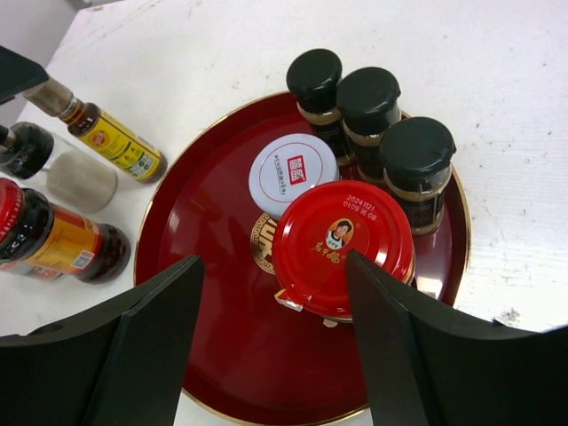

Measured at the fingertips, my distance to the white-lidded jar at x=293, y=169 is 9.7 centimetres.
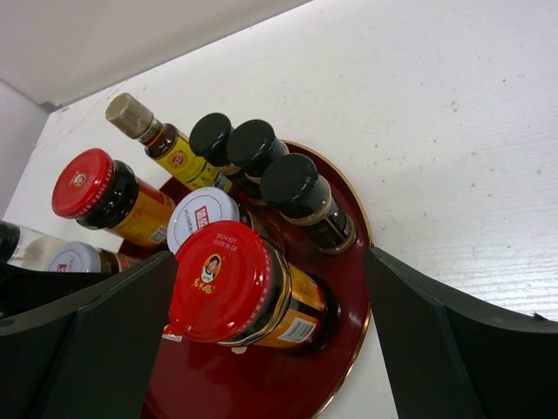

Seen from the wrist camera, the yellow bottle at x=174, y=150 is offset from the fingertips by 8.9 centimetres left.
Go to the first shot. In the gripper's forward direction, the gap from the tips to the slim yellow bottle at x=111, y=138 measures 20.2 centimetres.
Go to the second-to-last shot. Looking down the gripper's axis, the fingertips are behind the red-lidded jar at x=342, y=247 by 0.9 centimetres.
